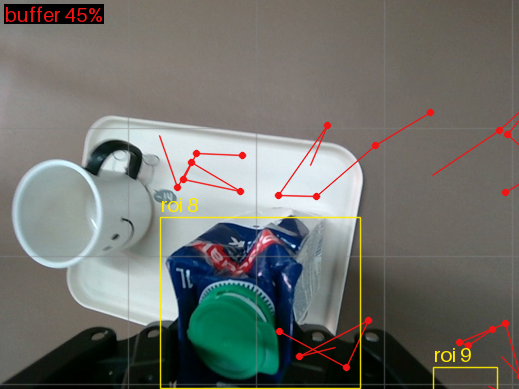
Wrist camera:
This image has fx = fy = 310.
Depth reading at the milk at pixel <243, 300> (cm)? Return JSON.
{"result_cm": 11.7}
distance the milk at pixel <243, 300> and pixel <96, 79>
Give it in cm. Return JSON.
{"result_cm": 36.2}
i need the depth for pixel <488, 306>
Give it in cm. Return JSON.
{"result_cm": 27.4}
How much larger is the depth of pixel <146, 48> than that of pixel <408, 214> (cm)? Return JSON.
{"result_cm": 6.5}
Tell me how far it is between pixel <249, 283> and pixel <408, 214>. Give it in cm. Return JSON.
{"result_cm": 22.0}
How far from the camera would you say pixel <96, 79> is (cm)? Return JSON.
{"result_cm": 37.0}
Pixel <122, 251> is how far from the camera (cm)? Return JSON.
{"result_cm": 35.8}
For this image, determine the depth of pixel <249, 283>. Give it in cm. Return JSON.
{"result_cm": 12.3}
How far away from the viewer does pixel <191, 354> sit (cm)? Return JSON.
{"result_cm": 11.4}
